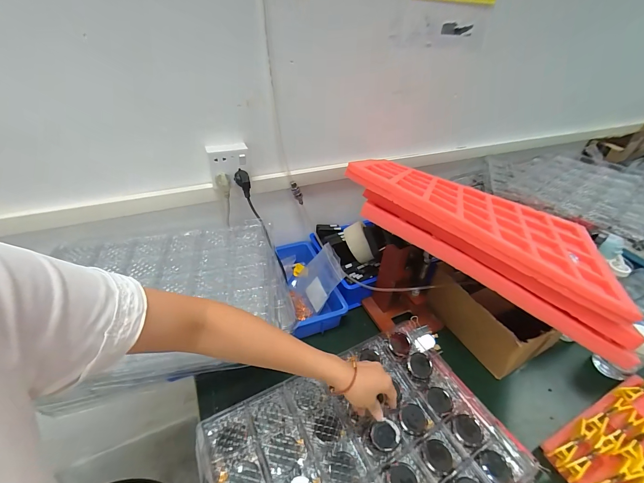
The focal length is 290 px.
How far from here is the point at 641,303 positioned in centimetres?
88.2

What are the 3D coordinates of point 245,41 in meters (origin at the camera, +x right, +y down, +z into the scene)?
(-0.114, -0.297, 0.438)

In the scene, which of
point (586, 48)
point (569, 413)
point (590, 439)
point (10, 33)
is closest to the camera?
point (10, 33)

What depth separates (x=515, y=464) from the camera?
458 millimetres

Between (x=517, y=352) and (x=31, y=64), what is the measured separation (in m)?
1.03

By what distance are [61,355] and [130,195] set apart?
0.51 meters

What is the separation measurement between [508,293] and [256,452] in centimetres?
49.3

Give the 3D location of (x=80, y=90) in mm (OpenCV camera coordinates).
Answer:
(-410, -256, 500)

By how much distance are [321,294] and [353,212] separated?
0.28m

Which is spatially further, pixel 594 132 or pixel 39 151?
pixel 594 132

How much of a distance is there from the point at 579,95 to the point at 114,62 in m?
1.49

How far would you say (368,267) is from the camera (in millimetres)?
830

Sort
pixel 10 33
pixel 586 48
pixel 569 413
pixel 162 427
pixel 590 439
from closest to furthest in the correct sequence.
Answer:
1. pixel 10 33
2. pixel 590 439
3. pixel 569 413
4. pixel 586 48
5. pixel 162 427

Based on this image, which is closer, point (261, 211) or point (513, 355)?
point (513, 355)

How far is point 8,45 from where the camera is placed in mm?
460

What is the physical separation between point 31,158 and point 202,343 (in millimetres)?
539

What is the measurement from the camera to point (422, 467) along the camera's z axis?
18.17 inches

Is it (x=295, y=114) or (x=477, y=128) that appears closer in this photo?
(x=295, y=114)

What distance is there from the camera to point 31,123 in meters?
0.53

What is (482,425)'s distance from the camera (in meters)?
0.50

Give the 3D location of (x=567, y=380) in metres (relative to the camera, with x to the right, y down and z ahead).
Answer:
(0.569, 0.323, 0.684)

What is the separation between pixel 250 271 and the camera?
0.58 m

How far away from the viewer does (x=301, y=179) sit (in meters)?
0.76
